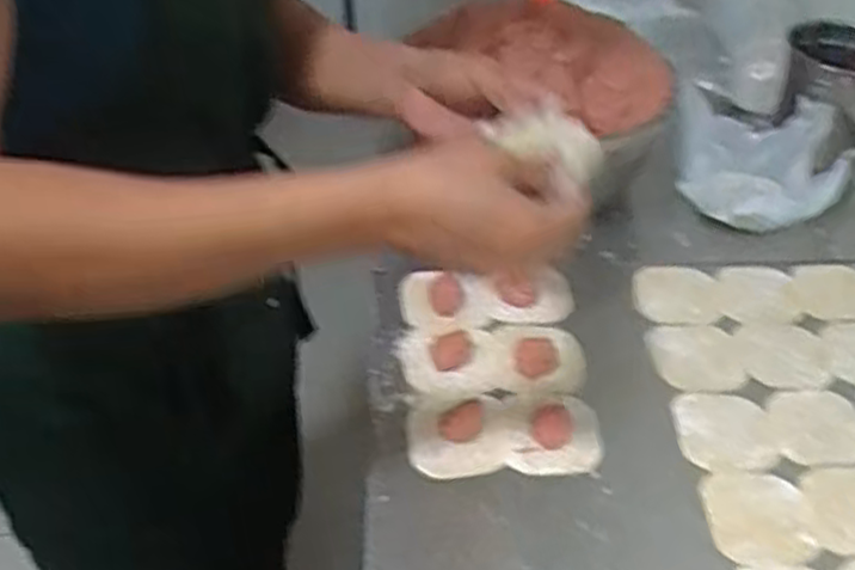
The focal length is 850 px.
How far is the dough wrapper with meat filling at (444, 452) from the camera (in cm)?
67.2
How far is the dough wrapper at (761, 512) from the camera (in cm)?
63.6
